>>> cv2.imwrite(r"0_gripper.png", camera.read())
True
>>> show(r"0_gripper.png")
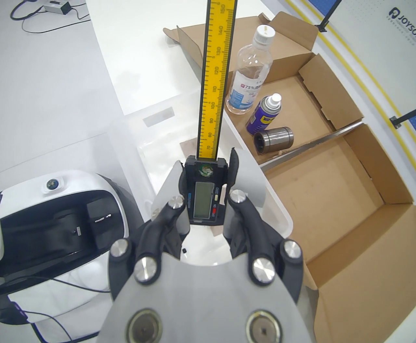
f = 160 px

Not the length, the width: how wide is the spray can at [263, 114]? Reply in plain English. It's about 1.7 in across.
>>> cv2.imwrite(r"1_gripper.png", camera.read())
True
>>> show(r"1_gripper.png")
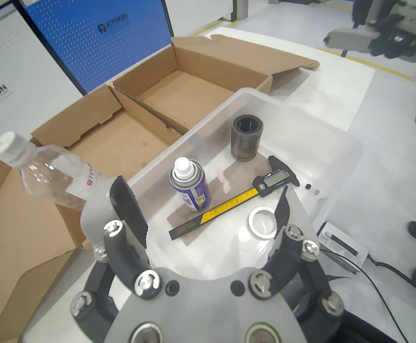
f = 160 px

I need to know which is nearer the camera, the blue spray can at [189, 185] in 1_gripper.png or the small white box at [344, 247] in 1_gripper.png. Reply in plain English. The blue spray can is nearer.
